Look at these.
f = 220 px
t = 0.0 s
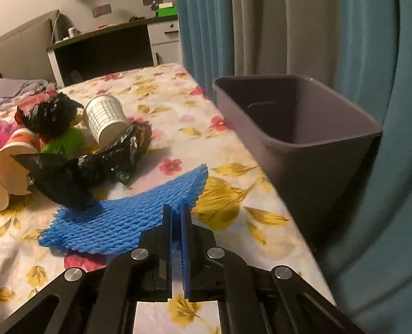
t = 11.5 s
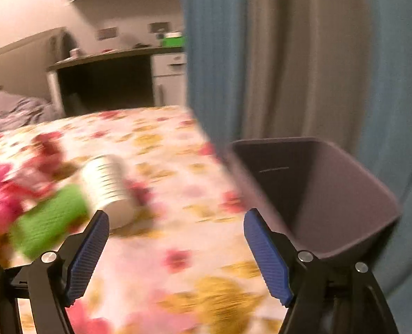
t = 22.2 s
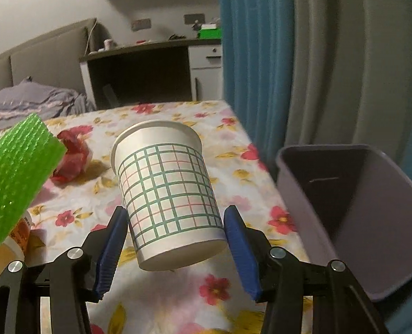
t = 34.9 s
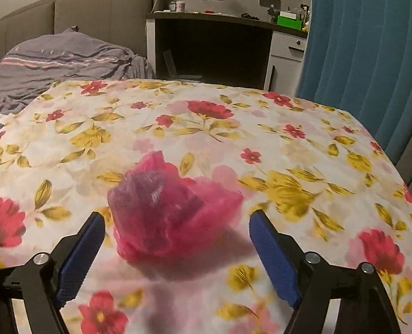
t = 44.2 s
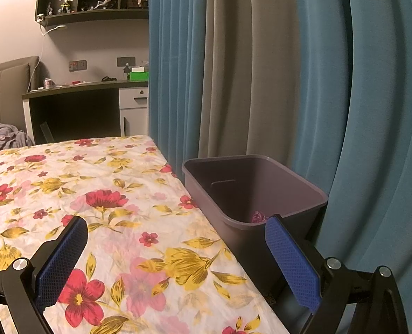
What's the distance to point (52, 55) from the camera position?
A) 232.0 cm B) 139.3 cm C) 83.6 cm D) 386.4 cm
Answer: B)
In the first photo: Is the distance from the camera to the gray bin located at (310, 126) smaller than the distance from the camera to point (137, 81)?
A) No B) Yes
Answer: B)
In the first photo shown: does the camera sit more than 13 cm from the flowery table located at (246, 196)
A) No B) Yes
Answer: B)
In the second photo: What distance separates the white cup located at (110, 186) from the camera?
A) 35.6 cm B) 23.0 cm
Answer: B)
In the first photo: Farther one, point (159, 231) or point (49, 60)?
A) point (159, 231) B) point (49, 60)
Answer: B)
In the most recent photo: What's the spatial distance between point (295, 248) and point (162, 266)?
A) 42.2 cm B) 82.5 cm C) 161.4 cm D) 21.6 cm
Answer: D)
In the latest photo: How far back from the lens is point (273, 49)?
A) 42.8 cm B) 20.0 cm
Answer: A)
